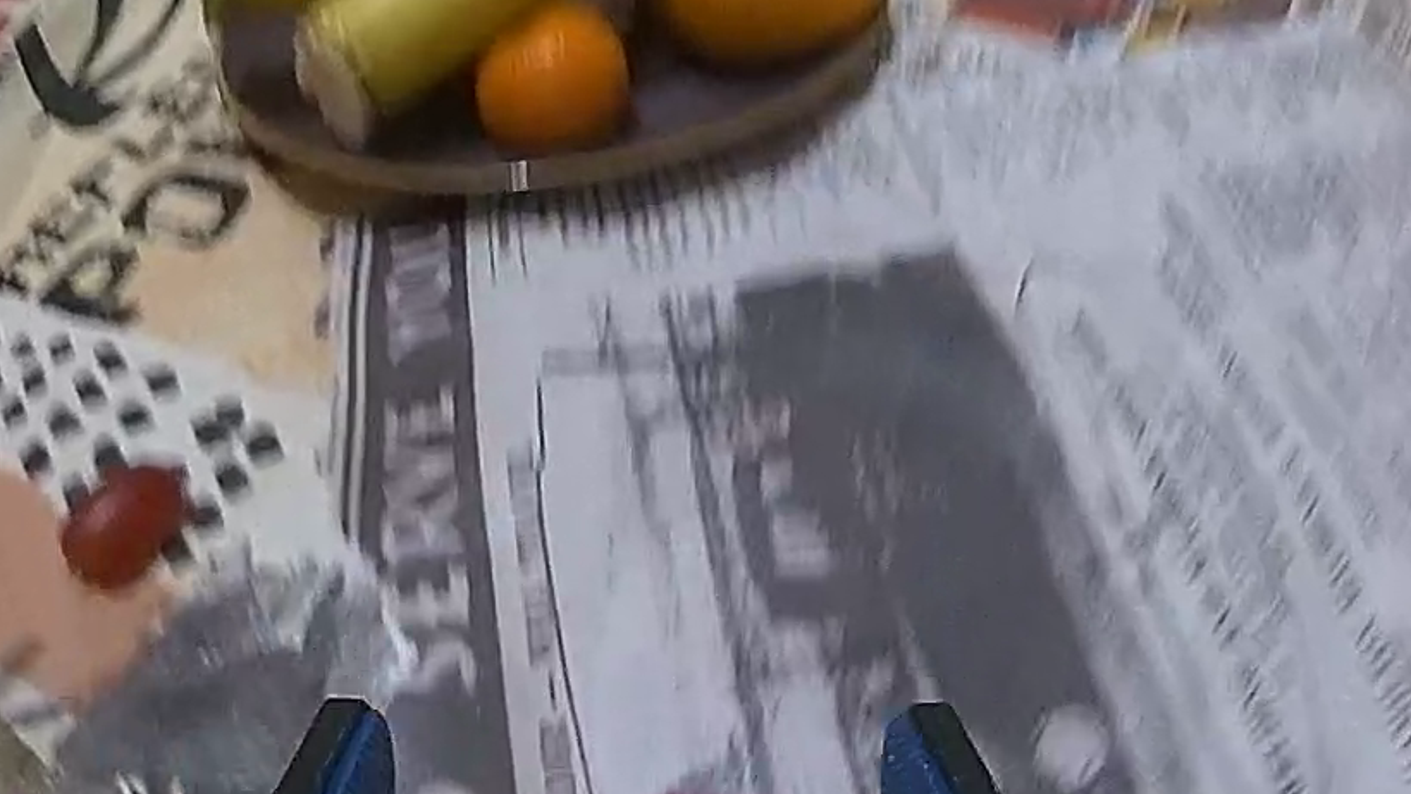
Is the width of the small orange at (551, 86) shorter than 2 cm?
=> No.
To put the newspaper-print cloth at (1200, 381) where the dark round plate at (465, 155) is, should it go right or left in the photo?
=> Left.
As seen in the frame, should the newspaper-print cloth at (1200, 381) be carried up or down to reach the small orange at (551, 86)?
=> Up.
To bring the newspaper-print cloth at (1200, 381) over to the dark round plate at (465, 155), does the robot need to move it down or up in the image?
=> Up.
in this photo, which way does the small orange at (551, 86) have to slide to end up at the newspaper-print cloth at (1200, 381): right or left?
=> Right.
